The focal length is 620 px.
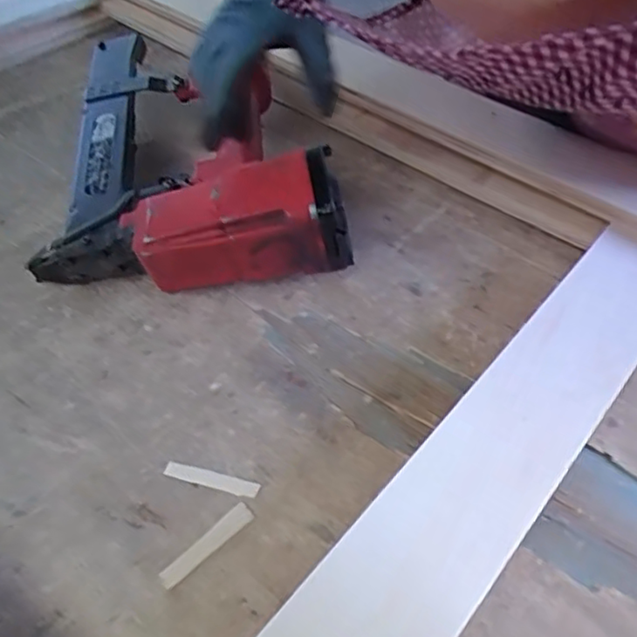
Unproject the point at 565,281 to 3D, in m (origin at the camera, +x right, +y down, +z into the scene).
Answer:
(0.176, -0.026, 0.445)

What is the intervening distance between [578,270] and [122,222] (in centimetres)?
34.0

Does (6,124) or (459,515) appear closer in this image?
(459,515)

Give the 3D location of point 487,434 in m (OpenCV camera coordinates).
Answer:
(0.097, 0.067, 0.360)

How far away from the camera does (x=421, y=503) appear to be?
0.331 metres

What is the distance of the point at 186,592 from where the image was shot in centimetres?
34.5

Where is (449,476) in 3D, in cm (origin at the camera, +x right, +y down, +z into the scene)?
(7.2, 8.6, 34.2)

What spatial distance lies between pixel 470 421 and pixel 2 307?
35.5 centimetres

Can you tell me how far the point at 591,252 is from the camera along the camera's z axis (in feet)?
1.522

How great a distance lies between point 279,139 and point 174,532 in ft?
1.257

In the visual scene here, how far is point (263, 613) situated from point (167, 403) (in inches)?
5.92

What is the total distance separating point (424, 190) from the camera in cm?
57.8

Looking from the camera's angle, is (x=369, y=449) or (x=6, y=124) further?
(x=6, y=124)

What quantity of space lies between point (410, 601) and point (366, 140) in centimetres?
44.1

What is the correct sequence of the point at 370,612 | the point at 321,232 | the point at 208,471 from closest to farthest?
the point at 370,612
the point at 208,471
the point at 321,232

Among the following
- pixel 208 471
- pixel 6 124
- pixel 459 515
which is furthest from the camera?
pixel 6 124

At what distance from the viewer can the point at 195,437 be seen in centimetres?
41.1

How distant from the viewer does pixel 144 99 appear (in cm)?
63.7

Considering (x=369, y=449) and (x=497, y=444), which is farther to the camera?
(x=369, y=449)

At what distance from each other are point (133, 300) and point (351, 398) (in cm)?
18.6

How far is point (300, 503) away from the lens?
38.0 centimetres

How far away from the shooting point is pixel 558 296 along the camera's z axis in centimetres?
43.3

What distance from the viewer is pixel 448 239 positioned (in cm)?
54.0
